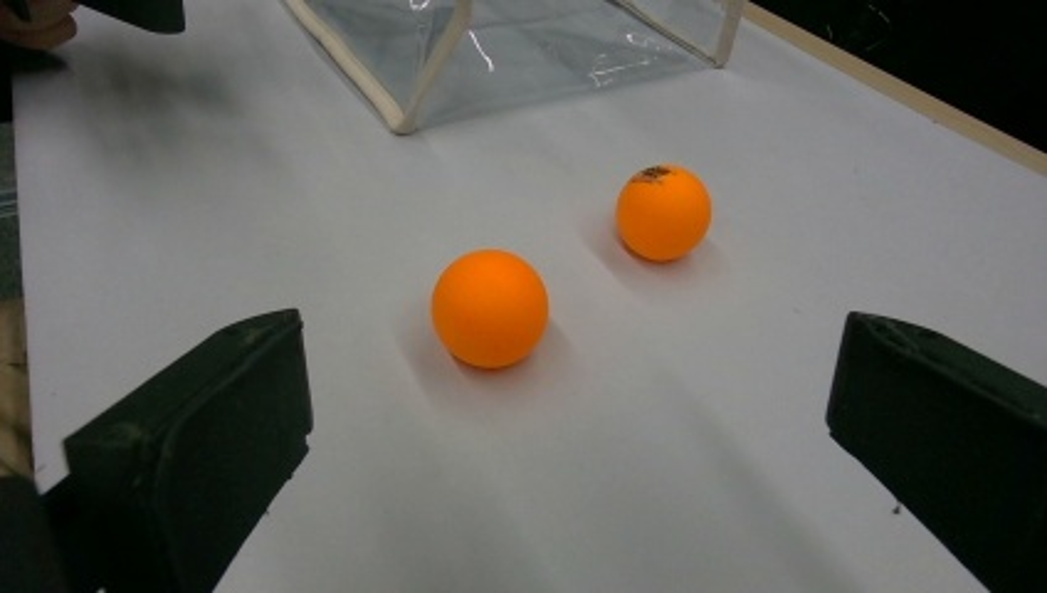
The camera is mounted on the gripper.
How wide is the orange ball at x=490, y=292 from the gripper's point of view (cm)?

3.7 cm

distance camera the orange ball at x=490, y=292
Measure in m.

0.168 m

